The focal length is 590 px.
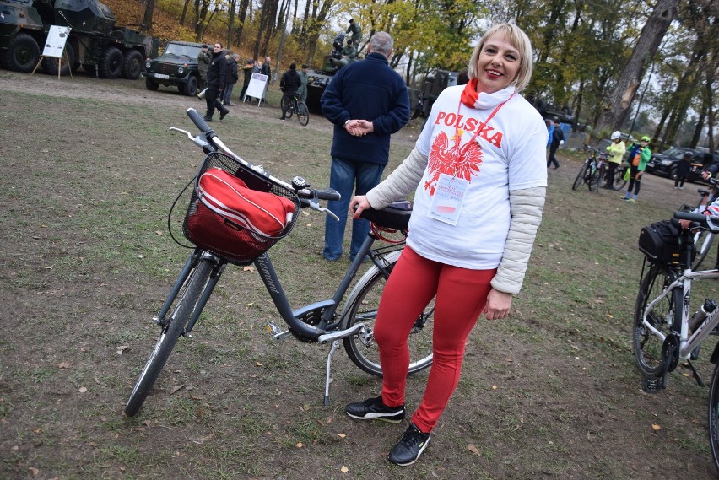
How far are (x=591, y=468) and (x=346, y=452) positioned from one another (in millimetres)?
1392

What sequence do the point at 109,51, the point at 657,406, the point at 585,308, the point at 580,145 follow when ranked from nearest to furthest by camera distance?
the point at 657,406 < the point at 585,308 < the point at 109,51 < the point at 580,145

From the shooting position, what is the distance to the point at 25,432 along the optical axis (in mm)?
2658

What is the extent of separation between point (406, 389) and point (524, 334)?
5.28 feet

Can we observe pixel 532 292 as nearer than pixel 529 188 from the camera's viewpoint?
No

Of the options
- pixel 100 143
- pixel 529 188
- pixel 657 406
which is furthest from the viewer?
pixel 100 143

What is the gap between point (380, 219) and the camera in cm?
316

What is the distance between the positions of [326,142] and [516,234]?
496 inches

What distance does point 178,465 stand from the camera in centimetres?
266

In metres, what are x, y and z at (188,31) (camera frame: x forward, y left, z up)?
(35.81, 10.29, 12.55)

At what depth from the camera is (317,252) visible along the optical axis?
19.7 ft

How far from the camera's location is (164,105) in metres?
15.2

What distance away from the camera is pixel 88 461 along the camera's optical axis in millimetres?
2559

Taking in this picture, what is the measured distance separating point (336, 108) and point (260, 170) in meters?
2.79

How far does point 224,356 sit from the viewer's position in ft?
12.0

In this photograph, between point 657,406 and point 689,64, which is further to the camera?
point 689,64

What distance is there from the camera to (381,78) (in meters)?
5.27

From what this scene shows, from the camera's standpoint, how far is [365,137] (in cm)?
529

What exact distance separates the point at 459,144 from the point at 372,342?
1528 mm

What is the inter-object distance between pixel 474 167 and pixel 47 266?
3.36m

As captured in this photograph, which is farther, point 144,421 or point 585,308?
point 585,308

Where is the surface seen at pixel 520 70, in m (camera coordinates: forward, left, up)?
(2.54, -0.69, 0.73)

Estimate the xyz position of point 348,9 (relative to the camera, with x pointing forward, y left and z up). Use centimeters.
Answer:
(2730, 52, 1057)
